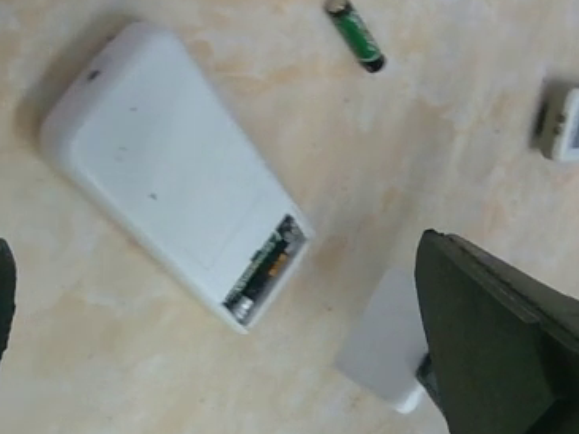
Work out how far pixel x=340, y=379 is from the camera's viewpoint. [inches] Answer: Approximately 15.1 inches.
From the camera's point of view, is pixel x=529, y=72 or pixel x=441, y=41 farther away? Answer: Pixel x=529, y=72.
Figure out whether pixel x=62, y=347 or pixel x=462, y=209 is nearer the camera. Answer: Pixel x=62, y=347.
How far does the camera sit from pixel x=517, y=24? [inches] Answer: Approximately 16.0 inches.
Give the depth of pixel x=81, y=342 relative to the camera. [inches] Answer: Approximately 9.4 inches.
